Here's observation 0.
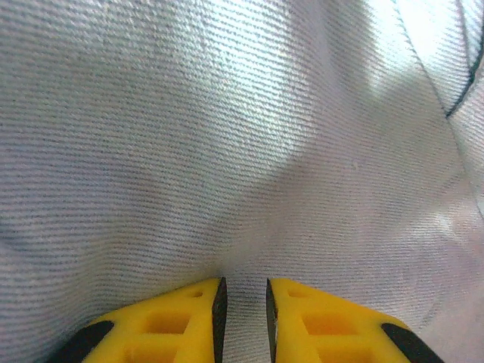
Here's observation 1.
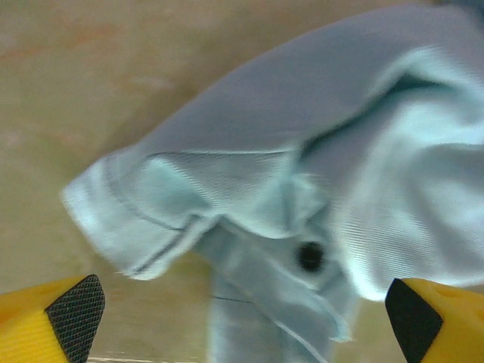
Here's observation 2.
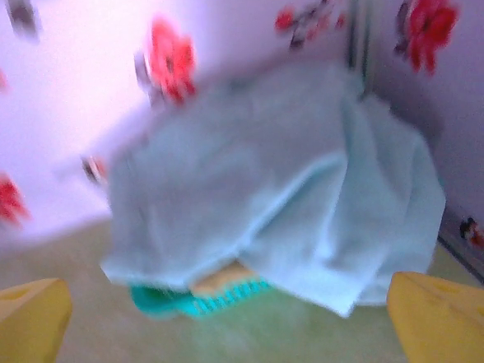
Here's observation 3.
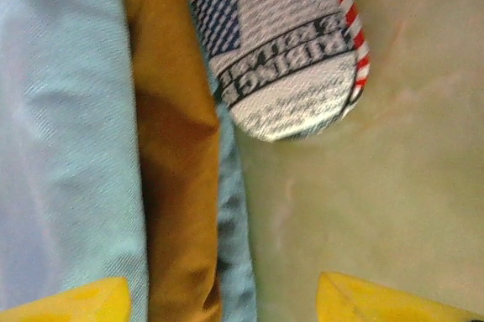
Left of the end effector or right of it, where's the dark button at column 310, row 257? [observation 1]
Right.
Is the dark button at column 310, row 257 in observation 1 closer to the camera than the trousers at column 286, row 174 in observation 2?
Yes.
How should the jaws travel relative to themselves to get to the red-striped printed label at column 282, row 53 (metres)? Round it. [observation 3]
Right: 0.02 meters, up: 0.06 meters, forward: 0.06 meters.
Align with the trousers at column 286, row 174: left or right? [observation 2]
Right.
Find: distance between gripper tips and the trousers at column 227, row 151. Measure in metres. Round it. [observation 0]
0.04 meters.
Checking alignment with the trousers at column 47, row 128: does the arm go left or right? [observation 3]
Left.
